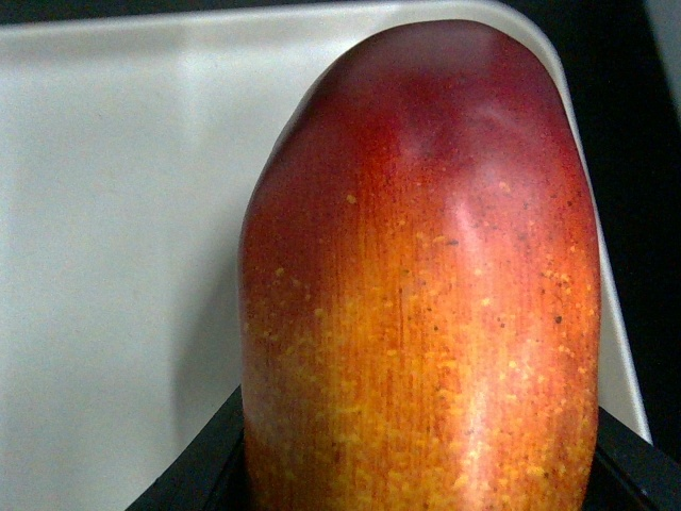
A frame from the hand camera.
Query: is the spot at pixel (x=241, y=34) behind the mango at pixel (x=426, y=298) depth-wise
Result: Yes.
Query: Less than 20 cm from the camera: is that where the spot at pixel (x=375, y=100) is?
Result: Yes.
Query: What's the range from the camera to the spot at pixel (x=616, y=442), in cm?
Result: 7 cm.
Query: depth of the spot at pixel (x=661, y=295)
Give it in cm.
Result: 14 cm.
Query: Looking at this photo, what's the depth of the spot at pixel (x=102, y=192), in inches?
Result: 6 in.
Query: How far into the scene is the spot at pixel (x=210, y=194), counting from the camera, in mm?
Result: 144 mm.
